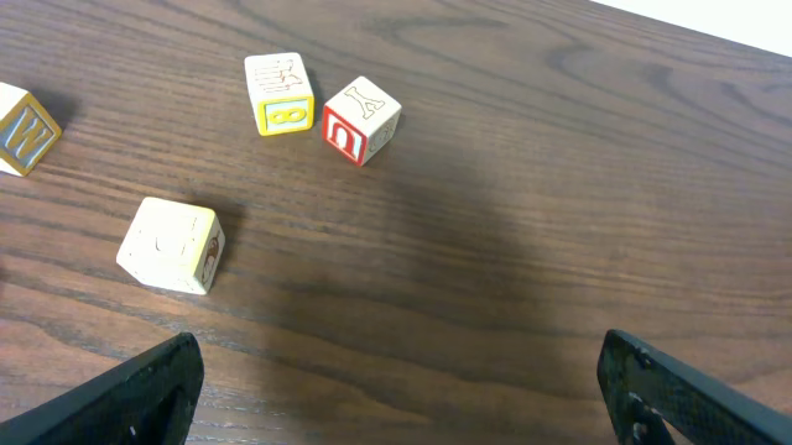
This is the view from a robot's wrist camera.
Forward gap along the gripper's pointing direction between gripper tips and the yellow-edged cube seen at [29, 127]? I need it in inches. 4.3 in.
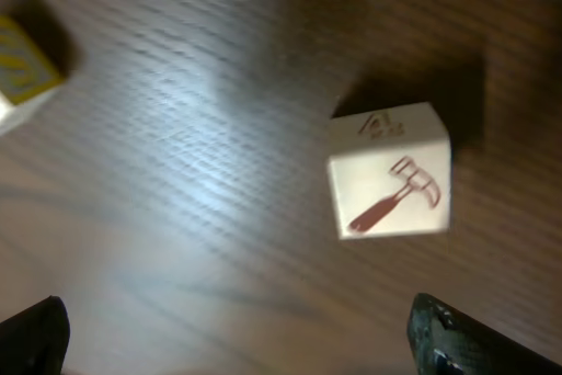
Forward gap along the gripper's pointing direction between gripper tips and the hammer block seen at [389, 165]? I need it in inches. 0.7 in.
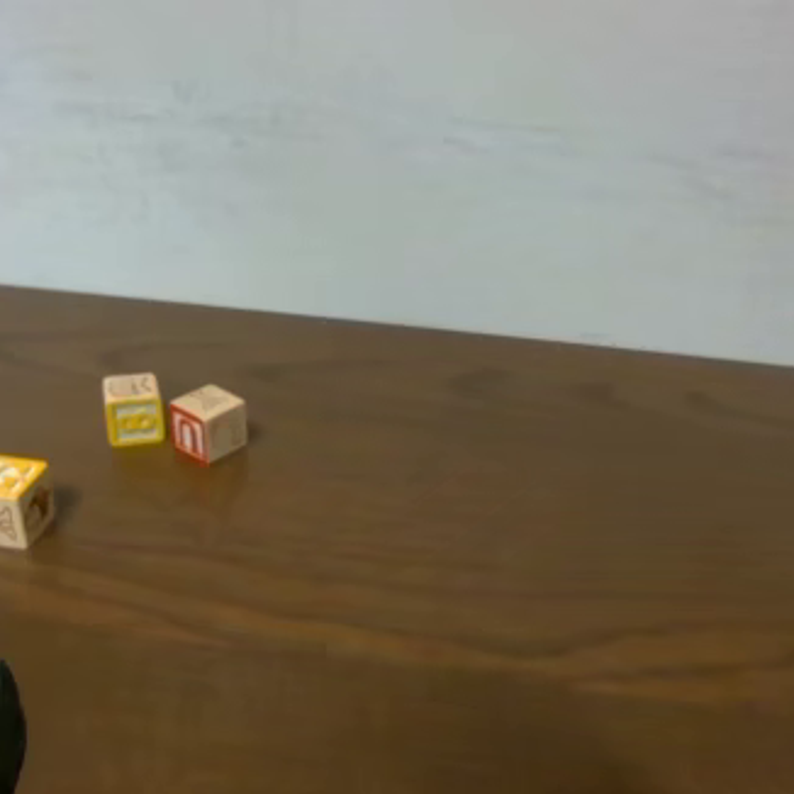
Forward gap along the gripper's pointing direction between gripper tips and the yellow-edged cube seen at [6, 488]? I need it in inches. 9.4 in.
